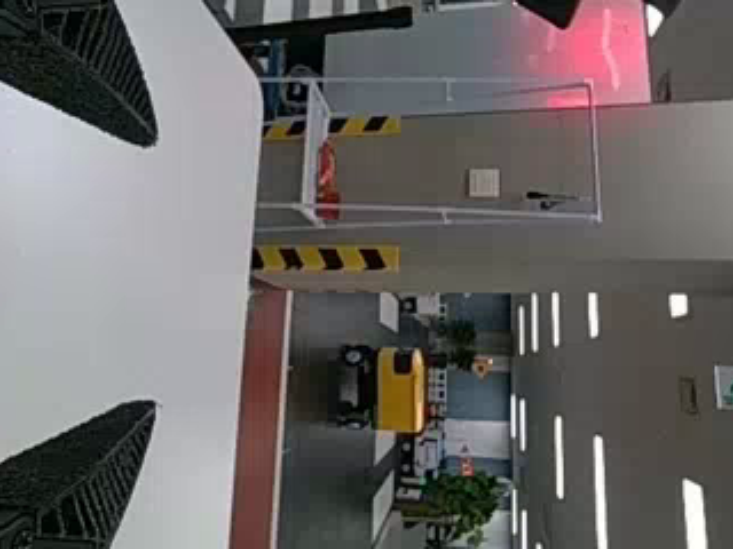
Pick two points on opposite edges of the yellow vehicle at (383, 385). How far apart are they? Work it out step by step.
True size ≈ 72.1 cm
Endpoints: (380, 429), (386, 349)
Apparent size = √((386 - 380)² + (429 - 349)²) = 80 px
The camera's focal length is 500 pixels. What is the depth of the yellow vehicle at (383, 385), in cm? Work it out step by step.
Depth = focal length · true size / apparent size = 500 · 72.1 / 80 = 450.6 cm
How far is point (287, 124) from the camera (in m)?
2.380
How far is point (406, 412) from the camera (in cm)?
445.1
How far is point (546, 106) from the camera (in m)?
2.238
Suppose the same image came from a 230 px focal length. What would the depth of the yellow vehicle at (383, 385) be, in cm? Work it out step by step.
Depth = focal length · true size / apparent size = 230 · 72.1 / 80 = 207.3 cm
